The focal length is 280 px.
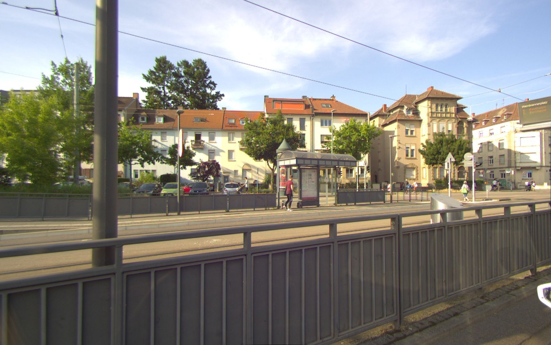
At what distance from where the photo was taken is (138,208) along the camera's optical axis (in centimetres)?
1207

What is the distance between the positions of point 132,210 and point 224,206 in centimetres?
406

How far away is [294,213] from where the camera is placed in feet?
41.3

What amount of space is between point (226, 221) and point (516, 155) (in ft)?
241

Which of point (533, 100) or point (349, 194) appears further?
point (349, 194)

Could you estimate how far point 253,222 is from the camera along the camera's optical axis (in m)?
10.4

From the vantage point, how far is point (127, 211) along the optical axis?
464 inches

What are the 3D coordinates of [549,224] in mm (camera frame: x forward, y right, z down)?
(4288, 4119, 723)

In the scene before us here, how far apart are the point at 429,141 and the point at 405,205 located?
31.0m

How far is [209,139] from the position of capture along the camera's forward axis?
47870 mm

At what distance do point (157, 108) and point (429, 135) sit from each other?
160ft

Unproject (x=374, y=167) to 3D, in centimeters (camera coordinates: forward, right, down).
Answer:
(5749, 1975, -136)

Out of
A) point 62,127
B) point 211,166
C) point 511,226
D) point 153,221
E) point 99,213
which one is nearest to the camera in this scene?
point 511,226

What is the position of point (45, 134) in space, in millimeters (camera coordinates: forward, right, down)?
(19098, -15668, -2582)

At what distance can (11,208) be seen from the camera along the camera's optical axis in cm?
999

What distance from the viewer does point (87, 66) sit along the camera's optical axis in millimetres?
1359

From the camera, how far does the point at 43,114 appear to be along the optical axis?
19715 mm

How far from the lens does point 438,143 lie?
137 ft

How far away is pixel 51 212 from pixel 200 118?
1625 inches

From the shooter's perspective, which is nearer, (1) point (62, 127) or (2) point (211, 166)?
(1) point (62, 127)

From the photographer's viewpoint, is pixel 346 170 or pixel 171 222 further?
pixel 346 170

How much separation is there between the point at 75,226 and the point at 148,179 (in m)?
37.5

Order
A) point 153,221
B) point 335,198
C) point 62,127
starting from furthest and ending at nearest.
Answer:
point 62,127, point 335,198, point 153,221
